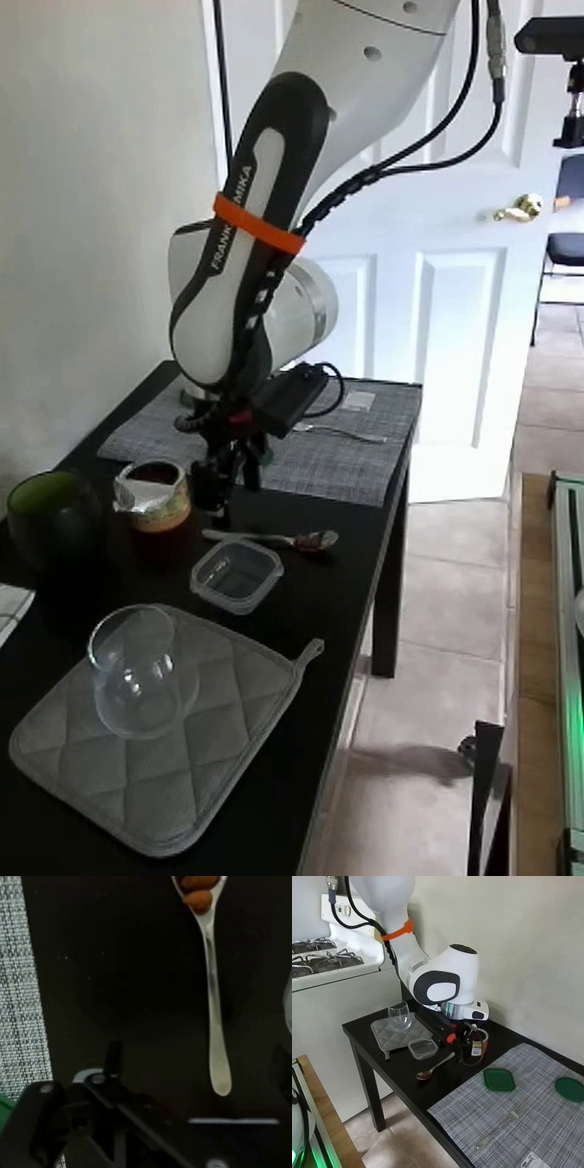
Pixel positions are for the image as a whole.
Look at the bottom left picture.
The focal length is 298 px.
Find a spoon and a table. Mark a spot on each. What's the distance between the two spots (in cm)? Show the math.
Spoon: at (214, 997), depth: about 18.6 cm
Table: at (123, 977), depth: about 17.8 cm
Difference across the image: about 5.8 cm
Depth difference = 18.6 - 17.8 = 0.8 cm
Distance = sqrt(difference across the image^2 + depth difference^2) = sqrt(5.8^2 + 0.8^2) = 5.9 cm
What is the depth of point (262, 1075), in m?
0.207
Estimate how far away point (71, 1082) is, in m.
0.197
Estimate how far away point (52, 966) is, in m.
0.173
